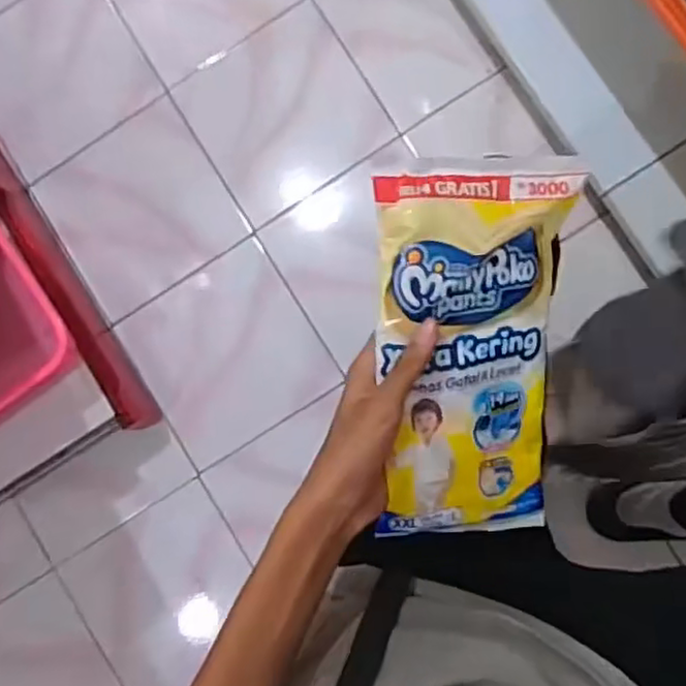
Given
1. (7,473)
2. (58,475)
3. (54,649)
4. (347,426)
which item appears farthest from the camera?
(58,475)

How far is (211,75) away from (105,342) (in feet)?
1.633

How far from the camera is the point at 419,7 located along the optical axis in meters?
1.176

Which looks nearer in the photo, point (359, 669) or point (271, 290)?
point (359, 669)

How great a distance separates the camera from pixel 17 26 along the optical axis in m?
1.255

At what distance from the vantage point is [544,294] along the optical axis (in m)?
0.497

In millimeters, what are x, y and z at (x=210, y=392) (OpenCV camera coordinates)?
(-223, 84, 1184)

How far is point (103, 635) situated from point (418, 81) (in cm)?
108.0

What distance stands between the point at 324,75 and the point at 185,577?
89.0cm

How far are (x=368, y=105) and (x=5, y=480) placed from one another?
2.740 ft

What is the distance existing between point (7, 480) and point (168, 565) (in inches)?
11.53

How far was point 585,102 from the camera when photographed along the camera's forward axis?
1.055m

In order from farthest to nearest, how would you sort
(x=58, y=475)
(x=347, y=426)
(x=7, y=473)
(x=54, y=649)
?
(x=58, y=475), (x=54, y=649), (x=7, y=473), (x=347, y=426)

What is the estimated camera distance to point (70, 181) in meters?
1.245

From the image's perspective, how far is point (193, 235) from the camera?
1257 mm

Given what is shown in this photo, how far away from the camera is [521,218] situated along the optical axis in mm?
451

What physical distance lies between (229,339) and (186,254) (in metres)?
0.184

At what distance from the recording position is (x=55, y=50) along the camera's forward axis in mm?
1250

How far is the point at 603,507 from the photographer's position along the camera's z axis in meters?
0.966

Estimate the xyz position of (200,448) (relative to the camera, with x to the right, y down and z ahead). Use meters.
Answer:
(-0.237, 0.178, 1.169)

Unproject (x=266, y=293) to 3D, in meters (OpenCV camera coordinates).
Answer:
(-0.128, -0.081, 1.182)

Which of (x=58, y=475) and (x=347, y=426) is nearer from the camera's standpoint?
(x=347, y=426)

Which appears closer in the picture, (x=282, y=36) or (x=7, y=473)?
(x=7, y=473)
